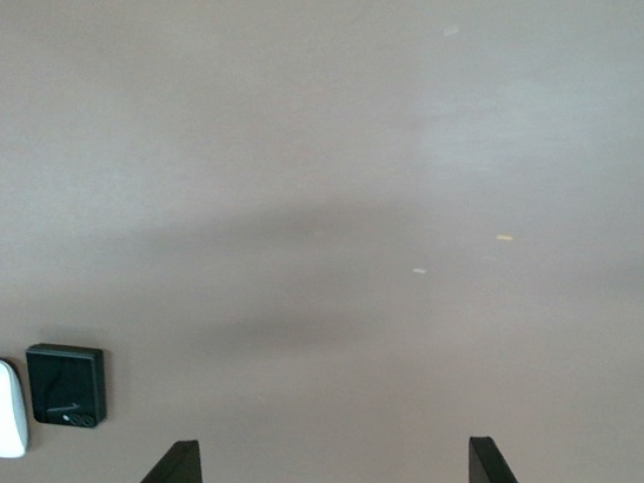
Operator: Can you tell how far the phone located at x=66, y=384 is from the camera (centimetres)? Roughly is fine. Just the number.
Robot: 47
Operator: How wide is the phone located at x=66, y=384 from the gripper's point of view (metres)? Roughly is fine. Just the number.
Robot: 0.08
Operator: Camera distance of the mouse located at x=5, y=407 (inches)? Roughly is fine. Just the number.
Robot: 19
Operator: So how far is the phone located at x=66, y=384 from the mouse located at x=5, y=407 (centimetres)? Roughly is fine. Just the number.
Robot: 8
